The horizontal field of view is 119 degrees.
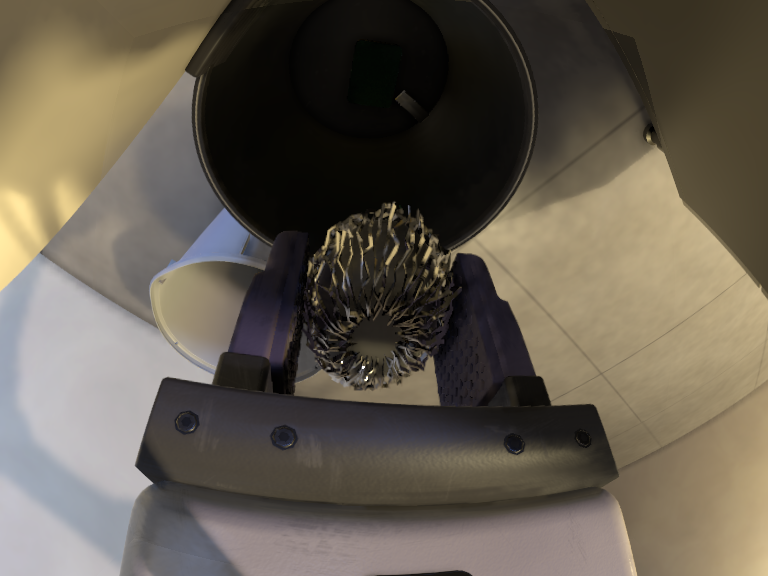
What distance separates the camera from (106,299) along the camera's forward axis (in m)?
0.801

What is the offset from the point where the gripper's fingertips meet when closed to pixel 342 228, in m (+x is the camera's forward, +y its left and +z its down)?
(-0.020, 0.010, -0.017)

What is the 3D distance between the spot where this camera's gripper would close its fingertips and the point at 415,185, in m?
0.295

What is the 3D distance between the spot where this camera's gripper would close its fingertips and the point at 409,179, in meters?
0.313

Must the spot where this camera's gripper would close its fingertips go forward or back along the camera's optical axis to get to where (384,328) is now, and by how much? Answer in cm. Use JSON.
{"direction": "back", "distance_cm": 2.1}

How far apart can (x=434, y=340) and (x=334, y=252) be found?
4.0 cm

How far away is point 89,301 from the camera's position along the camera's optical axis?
757 millimetres

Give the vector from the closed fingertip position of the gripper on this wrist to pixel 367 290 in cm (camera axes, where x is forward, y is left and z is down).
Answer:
(-3.2, 0.1, 0.2)

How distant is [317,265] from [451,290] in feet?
0.143

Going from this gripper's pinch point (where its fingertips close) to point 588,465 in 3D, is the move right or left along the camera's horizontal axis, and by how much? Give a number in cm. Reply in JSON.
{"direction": "right", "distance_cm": 4.5}

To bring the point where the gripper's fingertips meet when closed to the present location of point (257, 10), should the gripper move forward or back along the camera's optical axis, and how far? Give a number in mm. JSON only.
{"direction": "forward", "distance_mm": 53}

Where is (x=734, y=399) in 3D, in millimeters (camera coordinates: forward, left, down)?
(1560, -2283, 726)

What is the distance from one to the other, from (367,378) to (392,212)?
0.062 metres

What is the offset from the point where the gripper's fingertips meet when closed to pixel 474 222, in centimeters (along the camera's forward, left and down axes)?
(16.1, -7.7, -5.2)

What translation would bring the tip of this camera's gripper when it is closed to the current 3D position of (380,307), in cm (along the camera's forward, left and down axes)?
(-3.2, -0.2, 0.7)

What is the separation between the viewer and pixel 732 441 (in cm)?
150.5

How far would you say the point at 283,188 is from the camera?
0.350 metres

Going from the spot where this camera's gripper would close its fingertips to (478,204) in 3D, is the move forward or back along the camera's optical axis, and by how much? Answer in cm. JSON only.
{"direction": "forward", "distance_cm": 17.0}

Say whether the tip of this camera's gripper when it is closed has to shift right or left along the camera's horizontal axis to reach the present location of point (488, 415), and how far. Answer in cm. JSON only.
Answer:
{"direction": "right", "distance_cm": 2.4}

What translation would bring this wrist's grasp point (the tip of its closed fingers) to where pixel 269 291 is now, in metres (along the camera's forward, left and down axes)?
(-0.040, 0.026, 0.002)
